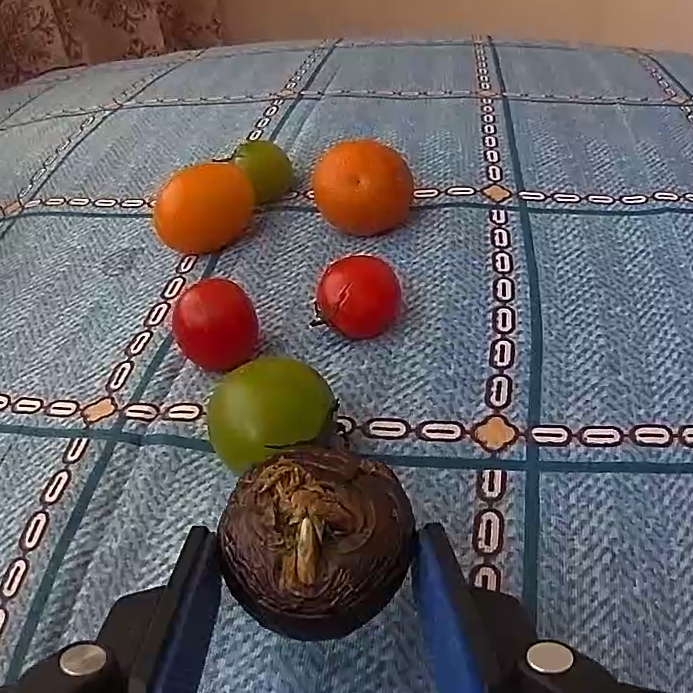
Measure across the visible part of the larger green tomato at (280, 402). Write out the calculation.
Real span ~ 3.4 cm
Opposite edges: (207, 433), (327, 384)
Span in pixels = sqrt((327 - 207)**2 + (433 - 384)**2) = 130 px
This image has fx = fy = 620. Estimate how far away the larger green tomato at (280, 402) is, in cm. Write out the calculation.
Distance from the camera = focal length * real span / span in pixels = 620 * 3.4 / 130 = 16.2 cm
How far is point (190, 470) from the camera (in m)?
0.18
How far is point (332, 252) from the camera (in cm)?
24.2
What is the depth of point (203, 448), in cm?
18.2
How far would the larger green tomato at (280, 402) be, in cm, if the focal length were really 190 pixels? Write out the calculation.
Distance from the camera = focal length * real span / span in pixels = 190 * 3.4 / 130 = 5.0 cm
